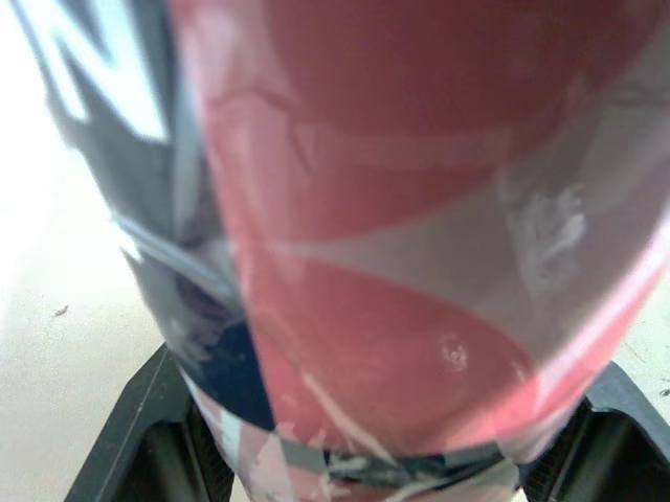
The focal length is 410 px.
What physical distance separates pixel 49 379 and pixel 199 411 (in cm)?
8.6

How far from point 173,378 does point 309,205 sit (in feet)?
0.13

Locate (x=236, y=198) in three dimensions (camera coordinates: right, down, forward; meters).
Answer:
(-0.012, -0.006, 0.049)

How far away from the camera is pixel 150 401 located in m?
0.06

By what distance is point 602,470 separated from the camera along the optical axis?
6.1 cm

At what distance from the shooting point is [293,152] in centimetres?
4.8

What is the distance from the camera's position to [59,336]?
12.5 cm

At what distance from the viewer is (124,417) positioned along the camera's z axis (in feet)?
0.20

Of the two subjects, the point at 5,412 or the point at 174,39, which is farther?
the point at 5,412

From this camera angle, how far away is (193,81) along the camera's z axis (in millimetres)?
52

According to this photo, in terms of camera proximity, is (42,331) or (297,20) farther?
(42,331)

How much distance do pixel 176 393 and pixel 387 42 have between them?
59 millimetres

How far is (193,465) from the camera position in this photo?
0.06m

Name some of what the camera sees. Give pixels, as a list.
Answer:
- tube (419,263)

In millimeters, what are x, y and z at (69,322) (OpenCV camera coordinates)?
(-83, 22, 127)

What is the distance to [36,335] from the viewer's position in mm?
125

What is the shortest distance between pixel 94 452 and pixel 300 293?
4.1cm

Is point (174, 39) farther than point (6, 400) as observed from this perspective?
No
